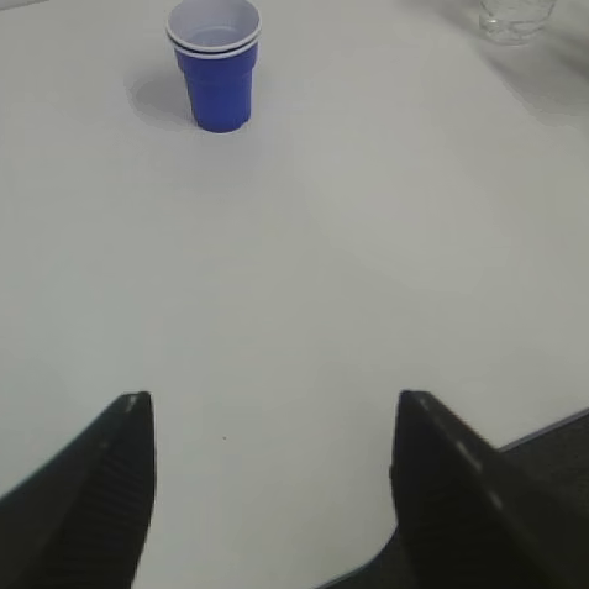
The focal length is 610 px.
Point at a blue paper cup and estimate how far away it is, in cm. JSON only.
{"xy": [215, 62], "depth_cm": 44.7}
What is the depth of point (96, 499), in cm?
8.9
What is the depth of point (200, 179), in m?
0.482
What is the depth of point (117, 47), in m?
0.583
